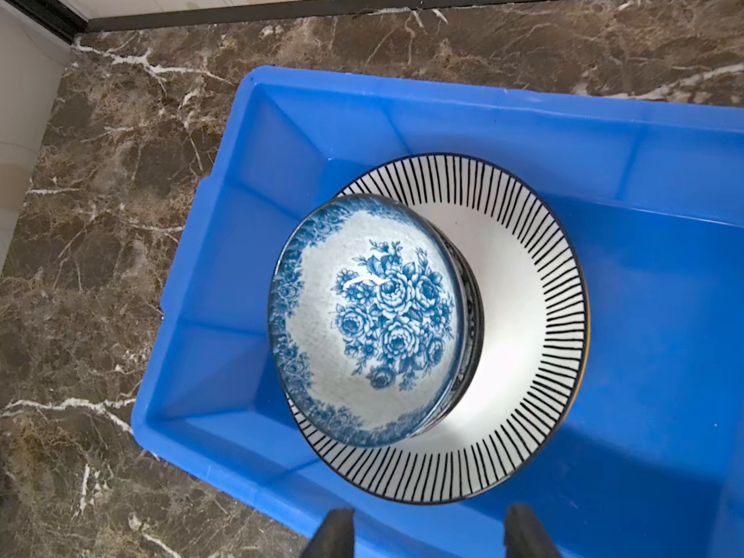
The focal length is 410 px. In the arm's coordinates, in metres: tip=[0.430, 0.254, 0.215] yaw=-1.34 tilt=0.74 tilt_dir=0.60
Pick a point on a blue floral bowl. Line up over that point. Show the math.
Blue floral bowl: at (371, 320)
Spot straight below the gripper: (506, 448)
Offset right in the picture ≈ -0.077 m
Offset up in the picture ≈ 0.069 m
Picture right, in the arm's axes = (cos(yaw), sin(yaw)) = (cos(-1.34), sin(-1.34)) = (0.229, -0.973)
Picture up, in the arm's axes = (-sin(yaw), cos(yaw)) = (0.973, 0.229)
Move = offset right × picture right + offset up × picture up = -0.077 × (0.229, -0.973) + 0.069 × (0.973, 0.229) = (0.050, 0.091) m
Target = tip + move = (0.430, 0.254) + (0.050, 0.091) = (0.480, 0.345) m
Distance to move = √(0.050² + 0.091²) = 0.104 m
Lined up to begin with (within 0.02 m)? 0.104 ≥ 0.02, so no
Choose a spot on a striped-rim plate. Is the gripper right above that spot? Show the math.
Striped-rim plate: at (540, 314)
Spot straight below the gripper: (506, 448)
Offset right in the picture ≈ 0.022 m
Offset up in the picture ≈ 0.072 m
Picture right, in the arm's axes = (cos(yaw), sin(yaw)) = (cos(-1.34), sin(-1.34)) = (0.229, -0.973)
Picture up, in the arm's axes = (-sin(yaw), cos(yaw)) = (0.973, 0.229)
Move = offset right × picture right + offset up × picture up = 0.022 × (0.229, -0.973) + 0.072 × (0.973, 0.229) = (0.075, -0.005) m
Target = tip + move = (0.430, 0.254) + (0.075, -0.005) = (0.505, 0.249) m
Distance to move = √(0.075² + (-0.005)²) = 0.075 m
Lined up (within 0.02 m)? 0.075 ≥ 0.02, so no
